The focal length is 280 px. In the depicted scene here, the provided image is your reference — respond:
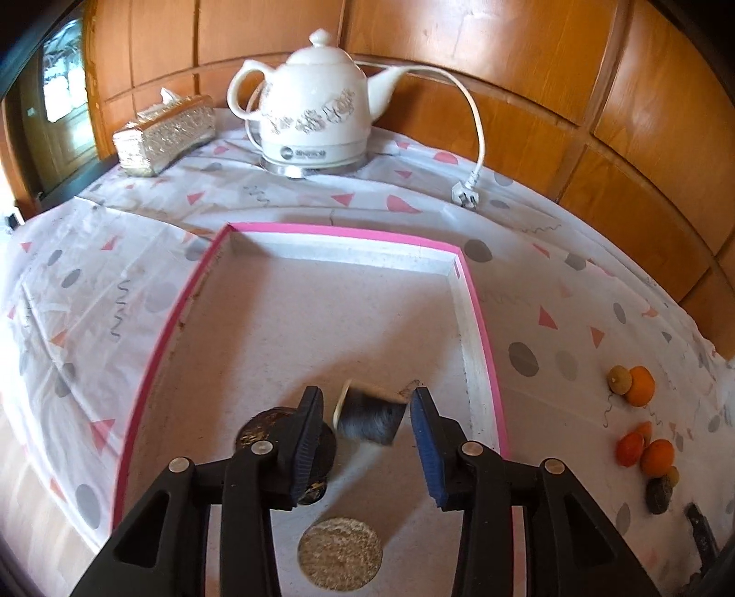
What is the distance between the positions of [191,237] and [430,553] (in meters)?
0.30

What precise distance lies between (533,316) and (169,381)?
276 millimetres

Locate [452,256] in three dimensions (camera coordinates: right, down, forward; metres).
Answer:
(0.066, -0.047, 0.203)

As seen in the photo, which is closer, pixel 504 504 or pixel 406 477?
pixel 504 504

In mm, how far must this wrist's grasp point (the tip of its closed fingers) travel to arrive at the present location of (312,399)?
37

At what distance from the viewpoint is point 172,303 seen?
17.8 centimetres

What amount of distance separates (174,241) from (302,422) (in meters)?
0.23

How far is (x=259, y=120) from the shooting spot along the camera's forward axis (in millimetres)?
273

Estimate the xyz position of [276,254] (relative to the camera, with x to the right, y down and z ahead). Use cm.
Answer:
(-6.9, -5.0, 20.9)

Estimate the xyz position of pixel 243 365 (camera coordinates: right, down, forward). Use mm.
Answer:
(-72, 28, 155)

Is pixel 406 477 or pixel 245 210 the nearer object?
pixel 406 477

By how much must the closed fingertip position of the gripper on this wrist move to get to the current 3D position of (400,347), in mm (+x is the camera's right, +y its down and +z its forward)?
(23, -17, 45)

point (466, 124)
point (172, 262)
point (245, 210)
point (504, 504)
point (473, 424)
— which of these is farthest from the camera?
point (466, 124)

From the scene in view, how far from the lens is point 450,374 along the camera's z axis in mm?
168

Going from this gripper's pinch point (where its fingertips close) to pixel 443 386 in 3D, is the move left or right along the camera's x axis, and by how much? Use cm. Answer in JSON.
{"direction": "right", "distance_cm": 4.7}

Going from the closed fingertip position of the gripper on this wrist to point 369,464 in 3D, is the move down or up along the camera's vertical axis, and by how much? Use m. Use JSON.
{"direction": "down", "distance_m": 0.040}

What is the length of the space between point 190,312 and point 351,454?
13.0 cm

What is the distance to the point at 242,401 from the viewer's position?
142 mm

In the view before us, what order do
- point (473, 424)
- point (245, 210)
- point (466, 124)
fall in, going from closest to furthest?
point (473, 424) → point (245, 210) → point (466, 124)

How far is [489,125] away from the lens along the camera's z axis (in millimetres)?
303

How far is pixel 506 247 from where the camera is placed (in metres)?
0.26

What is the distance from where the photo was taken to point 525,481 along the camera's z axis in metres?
0.06

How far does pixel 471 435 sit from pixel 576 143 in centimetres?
41.1

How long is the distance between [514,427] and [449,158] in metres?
0.35

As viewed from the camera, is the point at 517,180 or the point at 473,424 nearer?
the point at 473,424

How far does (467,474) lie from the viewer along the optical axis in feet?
0.22

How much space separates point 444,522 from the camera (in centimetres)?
11.4
